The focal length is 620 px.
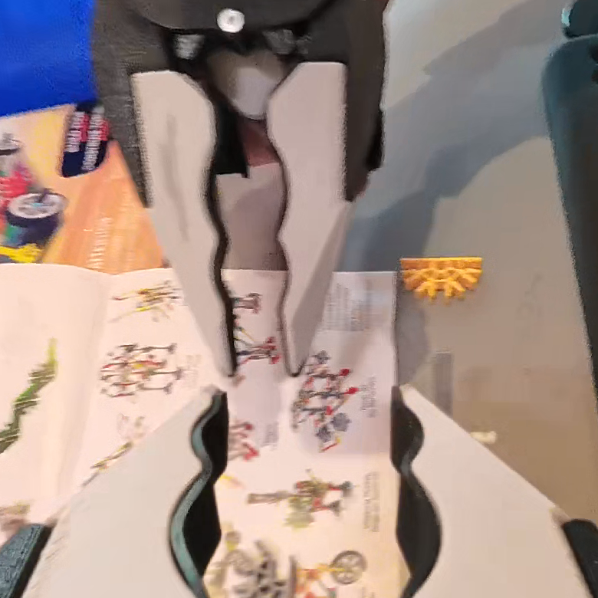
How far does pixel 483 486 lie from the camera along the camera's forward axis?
96mm

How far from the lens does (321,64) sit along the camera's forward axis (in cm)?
22.2

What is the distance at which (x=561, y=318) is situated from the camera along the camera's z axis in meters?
0.29

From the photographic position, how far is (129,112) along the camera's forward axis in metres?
0.23

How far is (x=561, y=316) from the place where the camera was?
290mm

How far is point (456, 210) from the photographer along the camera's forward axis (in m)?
0.35
